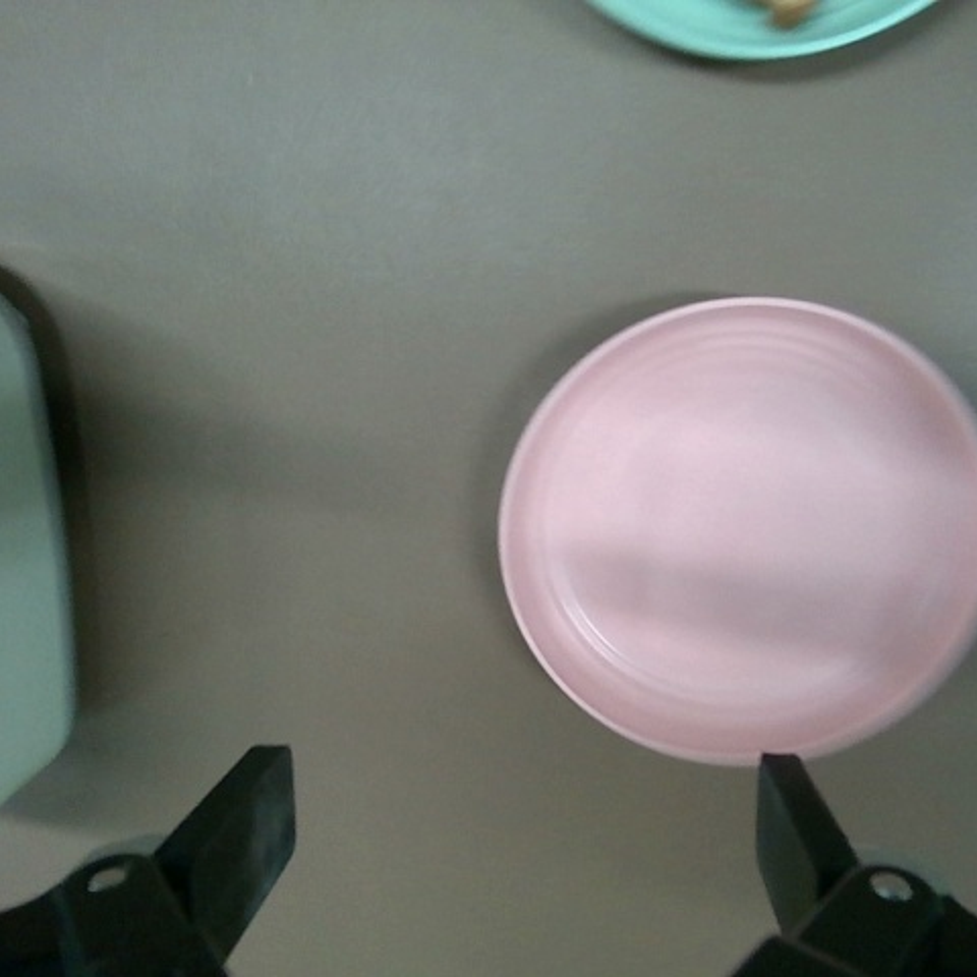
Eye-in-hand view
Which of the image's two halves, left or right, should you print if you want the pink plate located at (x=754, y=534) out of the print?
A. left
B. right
A
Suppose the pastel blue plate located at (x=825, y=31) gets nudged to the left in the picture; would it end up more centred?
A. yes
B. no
A
